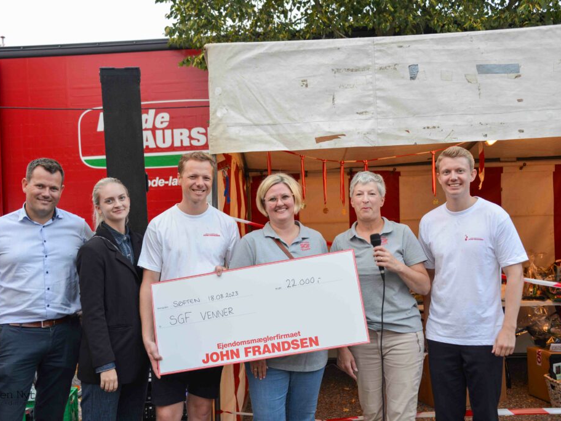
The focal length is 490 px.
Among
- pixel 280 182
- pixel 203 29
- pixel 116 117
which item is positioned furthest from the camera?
pixel 203 29

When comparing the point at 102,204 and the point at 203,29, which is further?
the point at 203,29

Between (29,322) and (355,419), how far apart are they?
234 centimetres

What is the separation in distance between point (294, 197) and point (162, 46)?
4567 millimetres

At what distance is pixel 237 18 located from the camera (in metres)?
6.05

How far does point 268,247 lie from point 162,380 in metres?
0.85

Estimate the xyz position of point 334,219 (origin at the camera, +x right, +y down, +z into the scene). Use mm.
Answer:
(660, 108, 5913)

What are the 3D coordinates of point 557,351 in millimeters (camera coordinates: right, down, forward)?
(2511, 1276, 4435)

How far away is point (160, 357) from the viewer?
2.37 meters

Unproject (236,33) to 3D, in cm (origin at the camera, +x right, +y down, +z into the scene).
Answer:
(-56, -226, 622)

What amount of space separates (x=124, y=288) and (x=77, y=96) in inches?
182

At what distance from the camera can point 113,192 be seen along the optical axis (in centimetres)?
246

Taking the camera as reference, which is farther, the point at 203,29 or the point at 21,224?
the point at 203,29

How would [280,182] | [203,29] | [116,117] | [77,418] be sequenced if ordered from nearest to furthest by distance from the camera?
[280,182] → [116,117] → [77,418] → [203,29]

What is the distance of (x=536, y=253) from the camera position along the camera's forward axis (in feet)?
18.4

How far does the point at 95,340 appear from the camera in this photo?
2264 millimetres

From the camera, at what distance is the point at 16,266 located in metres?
2.53

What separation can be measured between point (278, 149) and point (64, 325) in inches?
65.5

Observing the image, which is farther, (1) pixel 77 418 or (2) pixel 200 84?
(2) pixel 200 84

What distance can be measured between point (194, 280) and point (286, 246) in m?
0.49

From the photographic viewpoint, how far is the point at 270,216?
2.45 meters

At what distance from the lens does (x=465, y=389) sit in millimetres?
2562

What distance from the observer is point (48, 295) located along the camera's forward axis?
2.52 metres
